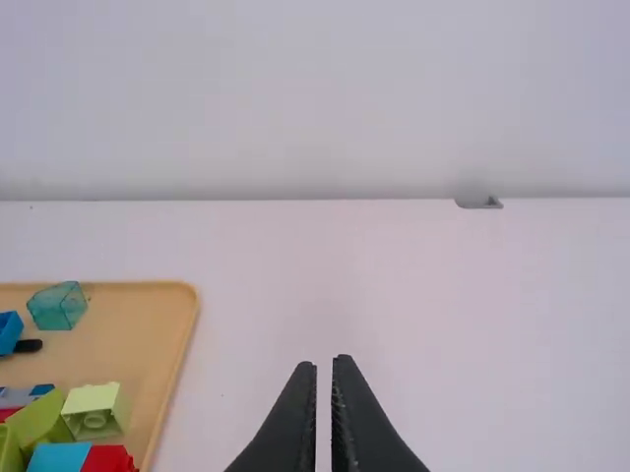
### left or right to line up w/ the block at pixel x=57, y=307?
left

### What's the forward offset of the block at pixel x=57, y=307 from the fingertips along the tool axis in inches?
8.0 inches

